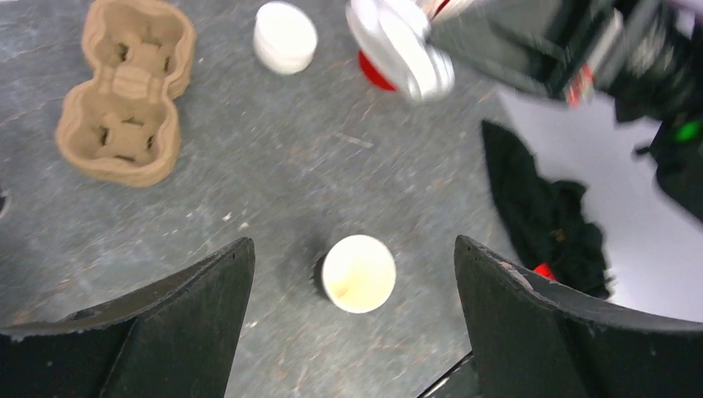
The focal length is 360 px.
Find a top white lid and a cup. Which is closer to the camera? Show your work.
Top white lid: pixel (286, 32), depth ≈ 51.5 cm
Cup: pixel (357, 273), depth ≈ 42.3 cm
Compare the depths: 42.3 < 51.5
Answer: cup
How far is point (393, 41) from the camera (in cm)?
20.8
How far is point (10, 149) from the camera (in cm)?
40.0
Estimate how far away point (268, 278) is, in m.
0.477
